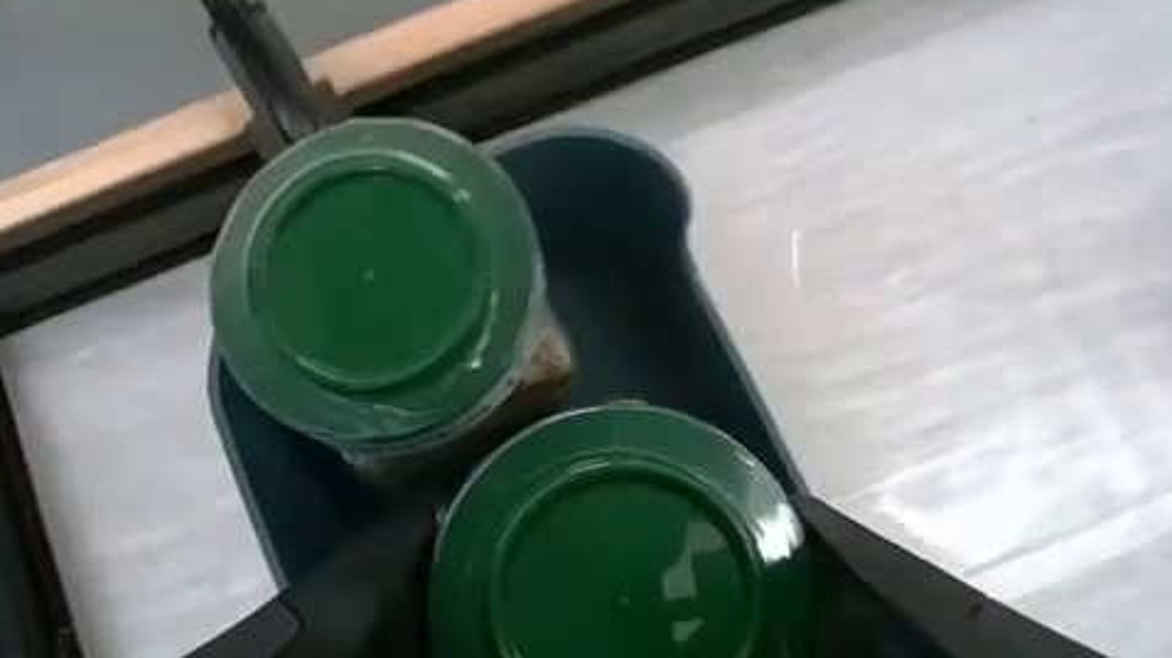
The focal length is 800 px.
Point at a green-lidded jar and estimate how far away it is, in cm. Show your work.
Pixel: (620, 597)
Edges: (428, 602), (809, 602)
Apparent span = 809 - 428 = 381 px
Actual span ≈ 4.3 cm
Depth = focal length · actual span / apparent span = 800 · 4.3 / 381 = 9.0 cm
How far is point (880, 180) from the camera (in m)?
0.216
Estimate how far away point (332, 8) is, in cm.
23.2
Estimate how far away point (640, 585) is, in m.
0.086
